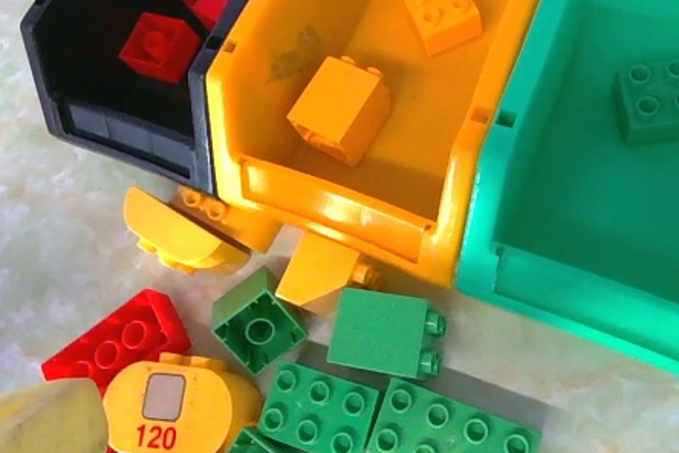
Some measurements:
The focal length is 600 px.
> Nudging the red lego at (144,328) sideways with fingers on its left side in the camera's view: away from the gripper or toward the gripper?
toward the gripper
> If the arm reached for the image centre instead of the red lego at (144,328), which way would it need to shift to reach the red lego at (144,328), right or left?
left
